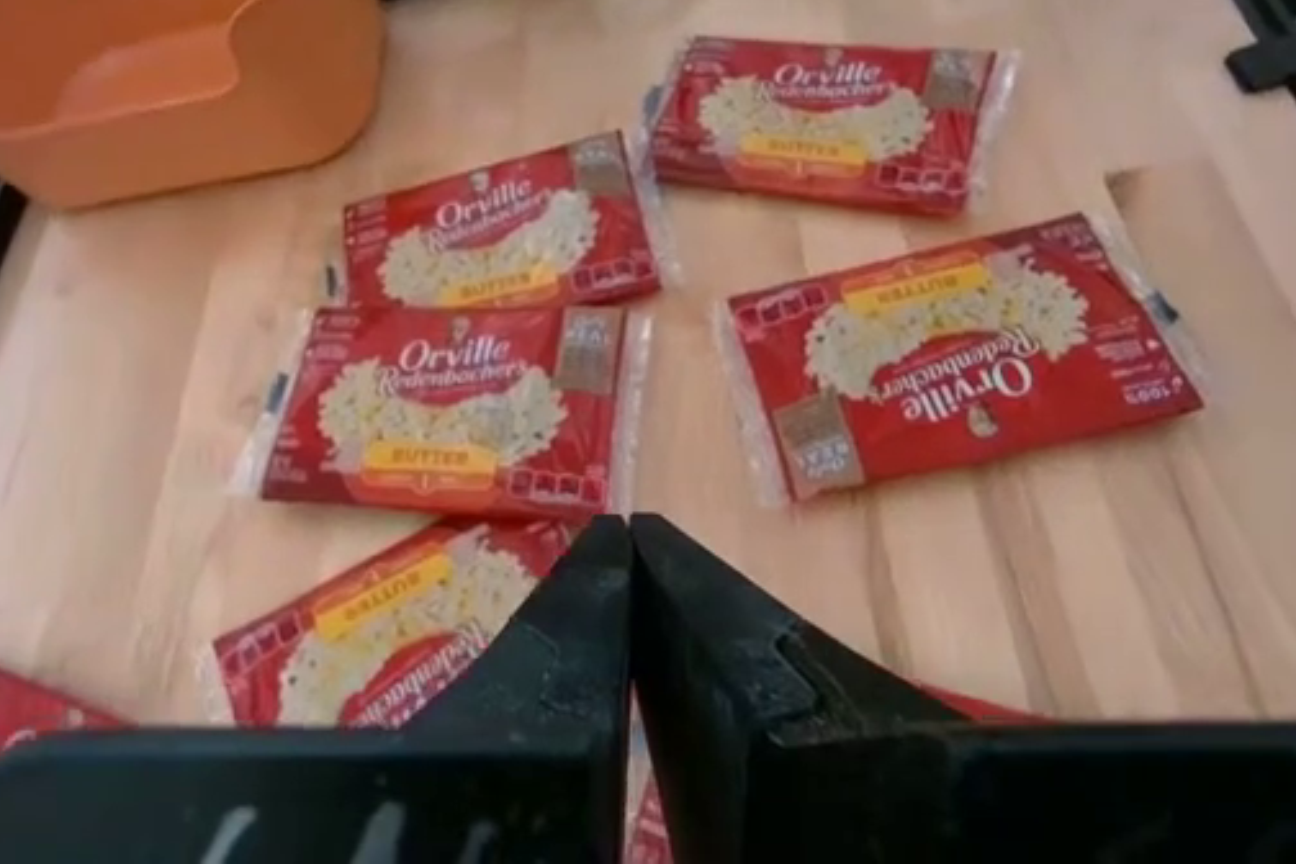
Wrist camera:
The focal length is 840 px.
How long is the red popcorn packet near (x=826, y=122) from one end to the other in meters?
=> 0.170
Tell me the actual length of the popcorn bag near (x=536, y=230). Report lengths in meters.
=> 0.180
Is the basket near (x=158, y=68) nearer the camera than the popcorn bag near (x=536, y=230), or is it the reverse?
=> popcorn bag
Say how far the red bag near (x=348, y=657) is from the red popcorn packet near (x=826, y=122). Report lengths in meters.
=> 0.342
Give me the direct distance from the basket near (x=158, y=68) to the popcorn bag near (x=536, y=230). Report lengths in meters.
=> 0.350
